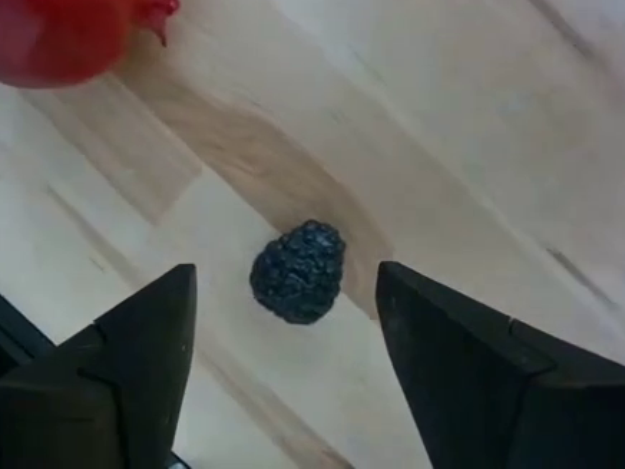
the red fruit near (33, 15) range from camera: 3.6 inches
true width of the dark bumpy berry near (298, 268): 0.9 inches
